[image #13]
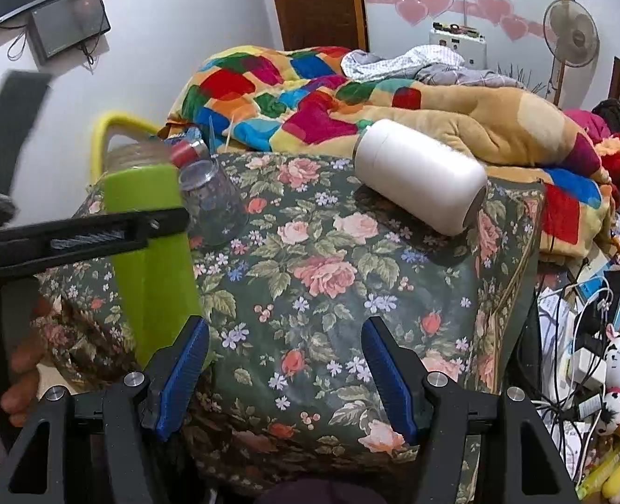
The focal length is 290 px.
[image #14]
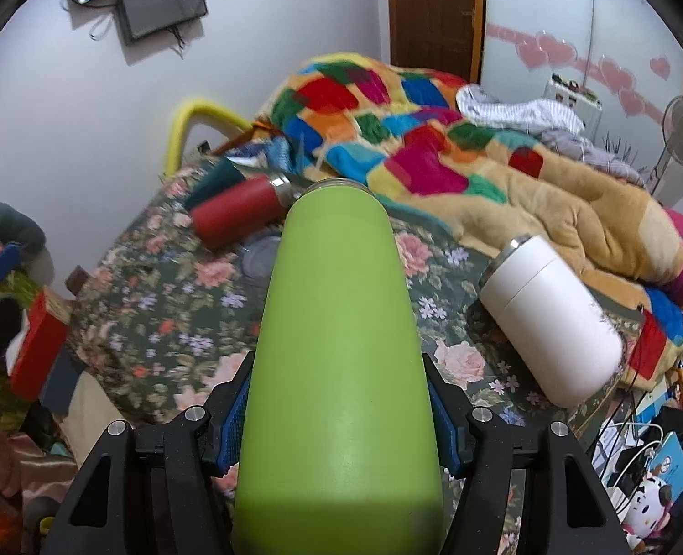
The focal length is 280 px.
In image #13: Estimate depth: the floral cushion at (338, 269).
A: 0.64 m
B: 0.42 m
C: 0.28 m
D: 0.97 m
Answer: C
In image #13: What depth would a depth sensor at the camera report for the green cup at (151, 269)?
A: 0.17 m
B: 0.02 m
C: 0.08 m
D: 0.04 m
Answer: A
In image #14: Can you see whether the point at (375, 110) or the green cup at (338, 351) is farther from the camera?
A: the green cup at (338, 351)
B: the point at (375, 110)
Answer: B
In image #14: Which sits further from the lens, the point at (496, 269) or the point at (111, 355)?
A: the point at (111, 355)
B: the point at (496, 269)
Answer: A
